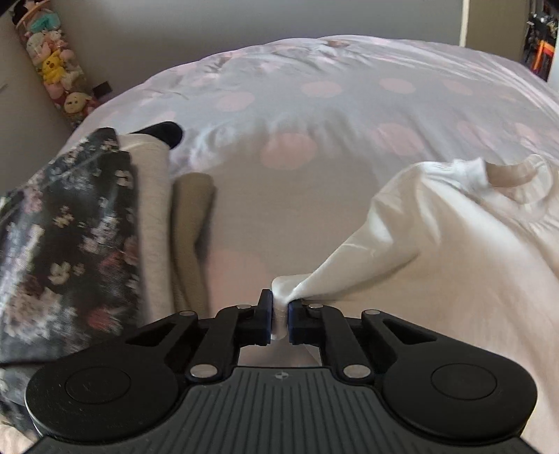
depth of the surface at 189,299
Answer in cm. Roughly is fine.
approximately 20 centimetres
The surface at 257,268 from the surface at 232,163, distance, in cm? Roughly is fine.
approximately 15 centimetres
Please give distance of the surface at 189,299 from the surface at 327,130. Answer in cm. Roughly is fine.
approximately 27 centimetres
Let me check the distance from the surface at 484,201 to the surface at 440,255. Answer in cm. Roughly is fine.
approximately 10 centimetres
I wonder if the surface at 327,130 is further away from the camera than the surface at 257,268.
yes
